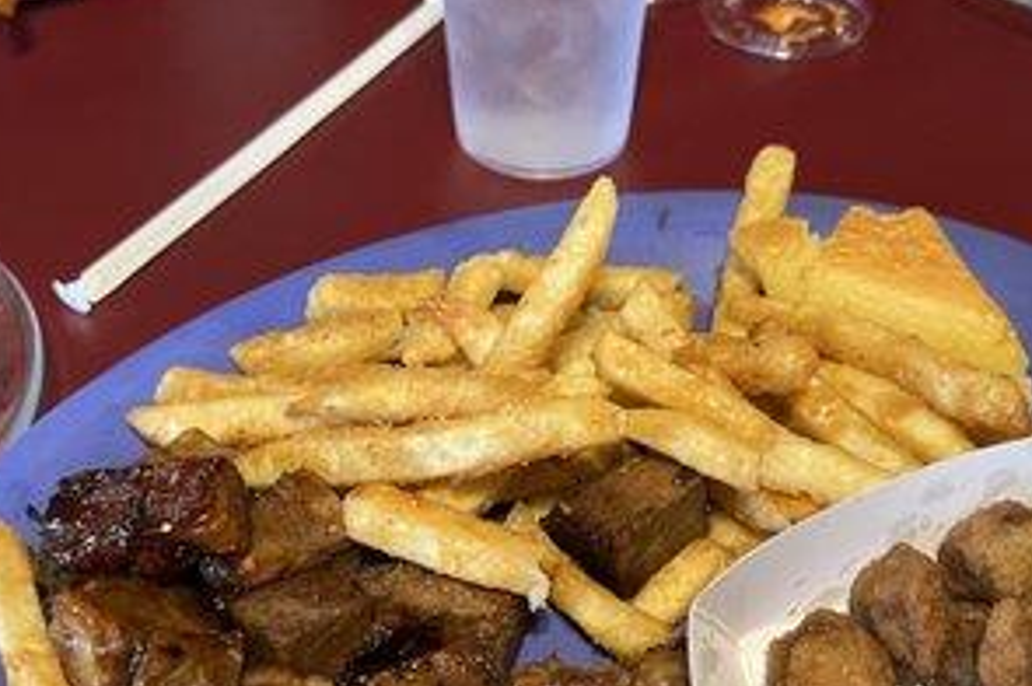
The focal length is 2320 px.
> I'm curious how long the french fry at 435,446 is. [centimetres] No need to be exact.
It measures roughly 8 cm.
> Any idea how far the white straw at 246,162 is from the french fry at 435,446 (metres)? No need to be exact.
Just about 0.19 m.
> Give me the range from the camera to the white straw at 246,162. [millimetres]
Looks like 661 mm.
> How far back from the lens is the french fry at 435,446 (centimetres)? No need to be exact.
That's 50 cm.
